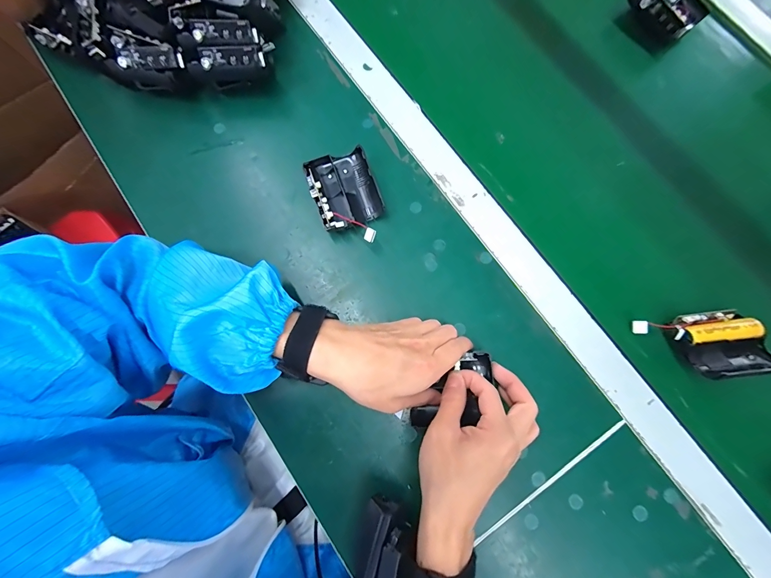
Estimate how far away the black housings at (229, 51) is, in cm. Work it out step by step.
Endpoints: (179, 46), (274, 46)
Physical size: about 10.8 cm
Size in pixels = 274 - 179 = 95 px
Focal length: about 330 px
Distance = focal length * physical size / size in pixels = 330 * 10.8 / 95 = 37.5 cm
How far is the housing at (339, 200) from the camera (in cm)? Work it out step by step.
Endpoints: (340, 156), (369, 242)
Physical size: about 9.8 cm
Size in pixels = sqrt((369 - 340)^2 + (242 - 156)^2) = 91 px
Distance = focal length * physical size / size in pixels = 330 * 9.8 / 91 = 35.5 cm
